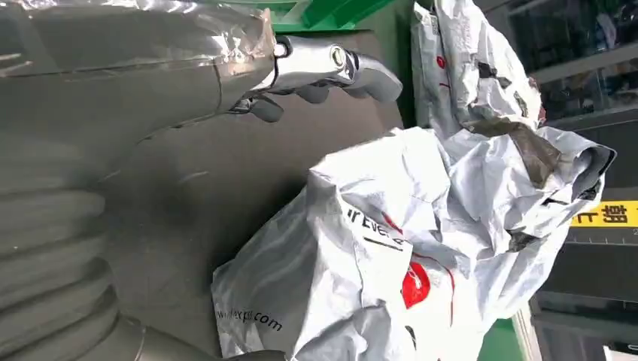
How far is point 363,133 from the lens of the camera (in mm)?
343

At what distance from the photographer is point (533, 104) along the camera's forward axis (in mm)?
445

